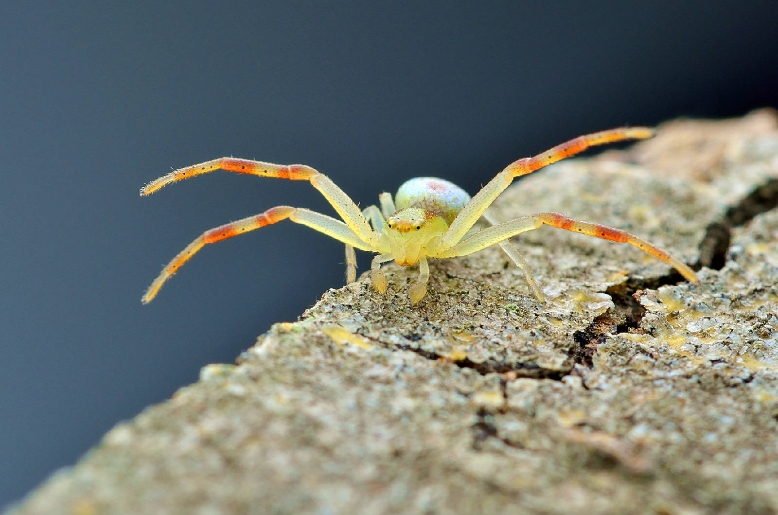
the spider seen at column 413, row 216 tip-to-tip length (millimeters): 16
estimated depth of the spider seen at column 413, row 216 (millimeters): 23
